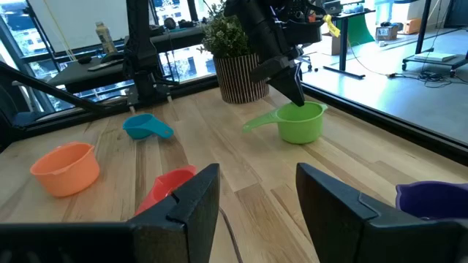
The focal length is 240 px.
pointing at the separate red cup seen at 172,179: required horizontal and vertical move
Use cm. 10.1 to the left; 11.9 down
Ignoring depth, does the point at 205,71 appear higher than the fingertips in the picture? yes
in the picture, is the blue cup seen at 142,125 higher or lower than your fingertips higher
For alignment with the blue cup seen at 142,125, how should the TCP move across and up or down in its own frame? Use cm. 21.1 to the left; 10.2 down
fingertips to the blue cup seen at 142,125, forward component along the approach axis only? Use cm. 36.8
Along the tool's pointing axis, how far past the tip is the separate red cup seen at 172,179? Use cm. 18.6
